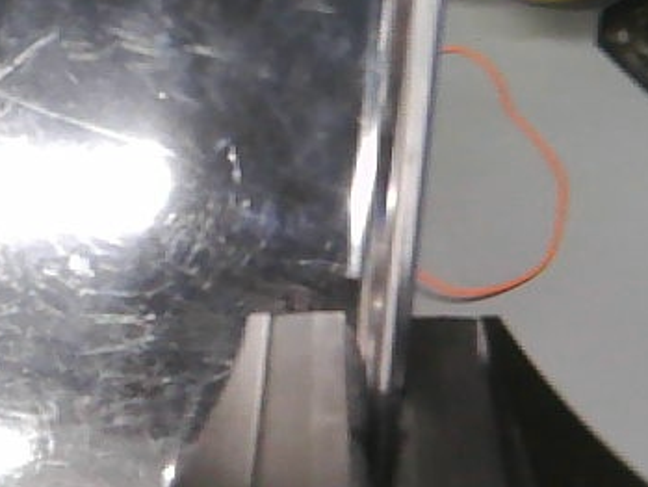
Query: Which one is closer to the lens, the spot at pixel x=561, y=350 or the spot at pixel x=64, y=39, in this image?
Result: The spot at pixel x=64, y=39
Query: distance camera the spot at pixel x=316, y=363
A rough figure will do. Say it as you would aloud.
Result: Eleven centimetres
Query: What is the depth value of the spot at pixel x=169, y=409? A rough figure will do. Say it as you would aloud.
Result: Eighteen centimetres
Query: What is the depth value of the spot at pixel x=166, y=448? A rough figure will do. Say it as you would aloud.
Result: Eighteen centimetres
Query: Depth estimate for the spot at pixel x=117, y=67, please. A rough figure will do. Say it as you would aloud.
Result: Sixteen centimetres
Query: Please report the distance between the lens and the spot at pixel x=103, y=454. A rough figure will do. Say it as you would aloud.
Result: Eighteen centimetres
